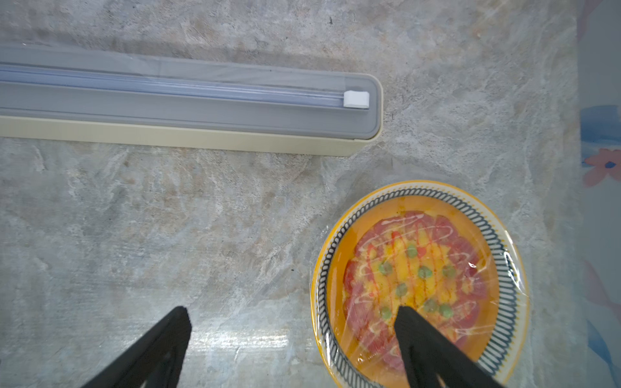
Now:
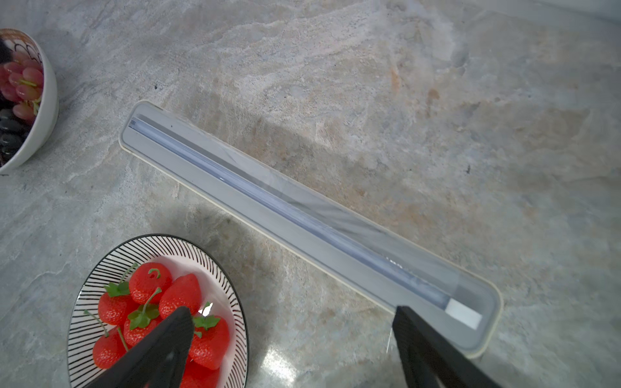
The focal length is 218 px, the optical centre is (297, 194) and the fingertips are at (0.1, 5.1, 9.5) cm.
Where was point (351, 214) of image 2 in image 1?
[234, 66]
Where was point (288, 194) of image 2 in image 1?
[163, 74]
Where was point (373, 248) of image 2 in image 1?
[268, 85]
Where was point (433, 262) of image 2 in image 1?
[321, 76]
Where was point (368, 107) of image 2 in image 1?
out of view
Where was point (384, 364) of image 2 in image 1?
[329, 210]
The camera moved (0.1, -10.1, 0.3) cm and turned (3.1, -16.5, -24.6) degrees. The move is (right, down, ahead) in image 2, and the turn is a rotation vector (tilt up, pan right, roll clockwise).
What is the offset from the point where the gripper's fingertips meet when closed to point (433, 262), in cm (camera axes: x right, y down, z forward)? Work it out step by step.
In image 1: (321, 76)
Lens distortion: small, but non-square pixels can throw off triangulation
Estimated depth ~ 16.5 cm
Right of the camera ~ 10.4 cm
Down from the camera ~ 4.8 cm
From the fingertips = (right, down, depth) - fingertips = (10.4, 4.8, 16.5) - (0.1, 5.1, 9.5) = (10.3, -0.3, 7.0) cm
Between the fingers? no
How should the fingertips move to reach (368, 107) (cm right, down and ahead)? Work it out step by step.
In image 1: out of view, so can't triangulate
Estimated depth ~ 24.8 cm
Right of the camera ~ 8.1 cm
Down from the camera ~ -9.2 cm
From the fingertips = (right, down, depth) - fingertips = (8.1, -9.2, 24.8) - (0.1, 5.1, 9.5) = (8.0, -14.3, 15.3) cm
Between the fingers? no
